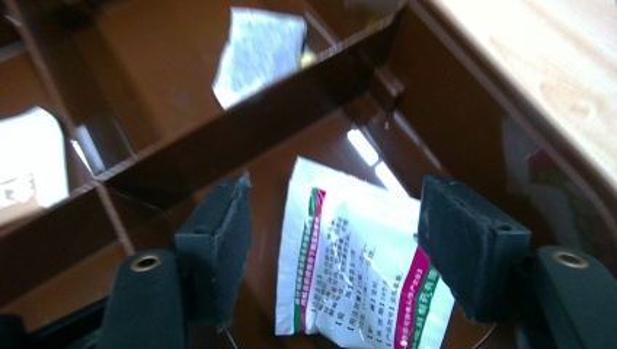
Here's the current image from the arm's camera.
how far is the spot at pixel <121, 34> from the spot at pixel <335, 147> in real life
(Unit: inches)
5.2
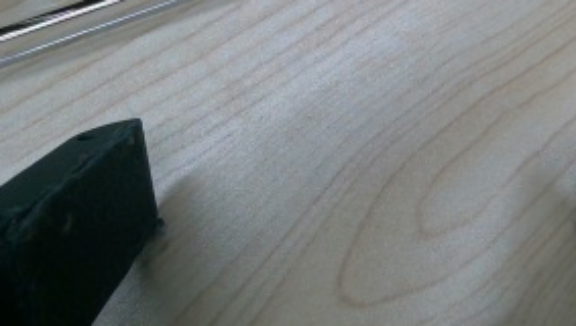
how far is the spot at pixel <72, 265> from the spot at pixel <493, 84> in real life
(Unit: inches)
4.9
